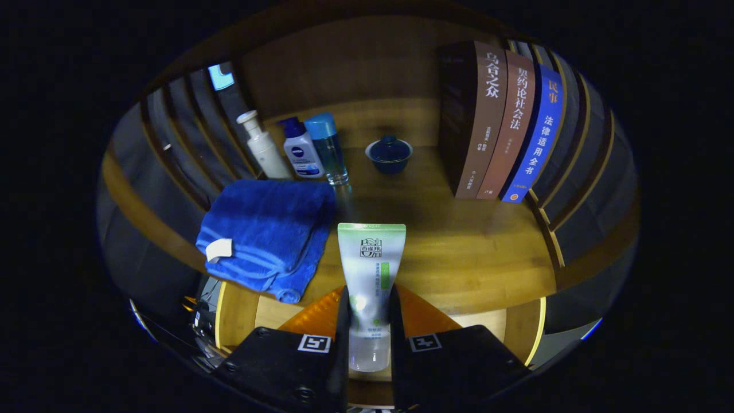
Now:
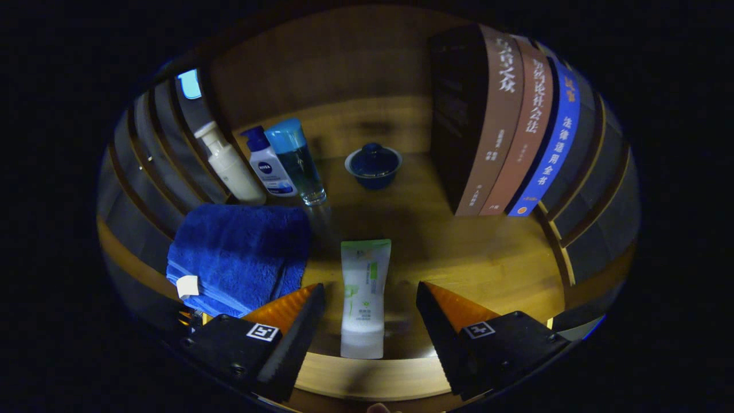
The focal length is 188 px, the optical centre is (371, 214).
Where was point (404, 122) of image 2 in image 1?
[417, 119]
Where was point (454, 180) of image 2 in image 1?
[455, 168]
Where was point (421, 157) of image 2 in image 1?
[430, 149]
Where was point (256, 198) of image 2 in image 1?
[285, 177]
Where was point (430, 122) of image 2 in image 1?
[439, 120]
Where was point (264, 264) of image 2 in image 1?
[300, 223]
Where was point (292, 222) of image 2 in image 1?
[322, 193]
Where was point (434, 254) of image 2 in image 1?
[436, 227]
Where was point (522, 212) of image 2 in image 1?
[515, 199]
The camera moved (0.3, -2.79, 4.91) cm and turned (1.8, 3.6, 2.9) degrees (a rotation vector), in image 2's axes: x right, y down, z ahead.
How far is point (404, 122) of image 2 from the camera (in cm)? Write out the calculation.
Match in image 1: (417, 119)
Lens distortion: too large to triangulate
Depth ~ 26.3 cm
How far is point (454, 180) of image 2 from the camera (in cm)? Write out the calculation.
Match in image 1: (455, 168)
Lens distortion: too large to triangulate
Depth ~ 20.6 cm
